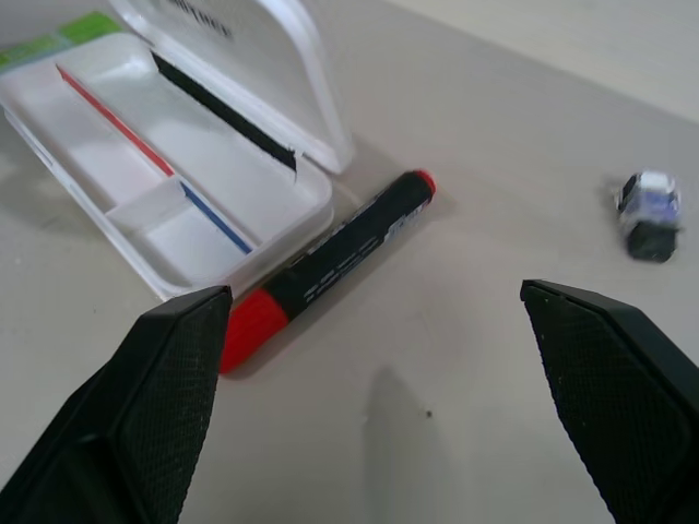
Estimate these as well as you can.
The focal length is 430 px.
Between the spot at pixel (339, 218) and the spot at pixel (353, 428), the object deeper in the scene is the spot at pixel (339, 218).
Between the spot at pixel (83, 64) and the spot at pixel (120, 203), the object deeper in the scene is the spot at pixel (83, 64).
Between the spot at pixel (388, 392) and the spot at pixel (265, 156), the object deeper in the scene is the spot at pixel (265, 156).
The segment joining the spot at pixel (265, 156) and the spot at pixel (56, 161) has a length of 10 cm.
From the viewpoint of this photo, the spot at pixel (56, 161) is 21 cm away.
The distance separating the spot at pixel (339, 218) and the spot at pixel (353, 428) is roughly 10 cm.
